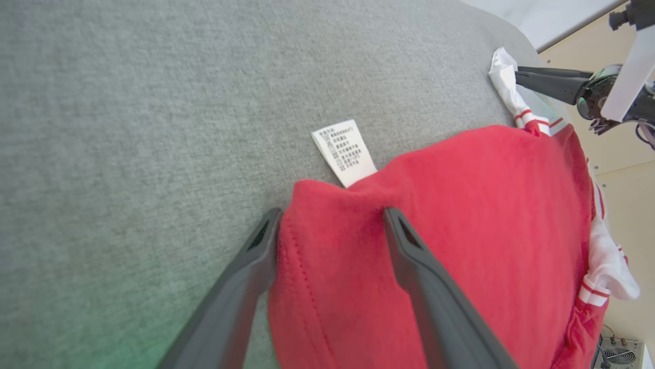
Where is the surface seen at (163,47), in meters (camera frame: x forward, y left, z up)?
(0.099, 0.066, 0.051)

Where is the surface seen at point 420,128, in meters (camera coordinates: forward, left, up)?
(0.158, -0.058, 0.029)

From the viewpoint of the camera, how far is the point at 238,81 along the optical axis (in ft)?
0.357

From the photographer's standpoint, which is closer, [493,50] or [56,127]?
[56,127]

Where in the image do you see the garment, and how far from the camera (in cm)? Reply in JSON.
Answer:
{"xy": [485, 204], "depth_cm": 15.7}

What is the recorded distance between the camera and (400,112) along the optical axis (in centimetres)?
15.4

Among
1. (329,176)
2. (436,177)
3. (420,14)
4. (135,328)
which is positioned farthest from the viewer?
(420,14)

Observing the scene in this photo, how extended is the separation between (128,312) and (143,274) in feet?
0.036

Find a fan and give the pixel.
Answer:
[618,353]

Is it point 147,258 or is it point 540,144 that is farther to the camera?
point 540,144

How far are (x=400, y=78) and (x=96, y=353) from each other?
18.6cm

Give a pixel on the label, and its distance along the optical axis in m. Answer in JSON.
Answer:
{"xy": [343, 152], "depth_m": 0.124}

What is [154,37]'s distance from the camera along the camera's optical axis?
3.88 inches

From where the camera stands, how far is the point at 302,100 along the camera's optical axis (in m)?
0.121

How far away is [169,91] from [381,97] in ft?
0.355

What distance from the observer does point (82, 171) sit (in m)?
0.075

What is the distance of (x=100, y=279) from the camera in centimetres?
7.0

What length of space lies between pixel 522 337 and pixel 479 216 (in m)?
0.077

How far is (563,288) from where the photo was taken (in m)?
0.179

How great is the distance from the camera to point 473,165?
16.0 cm
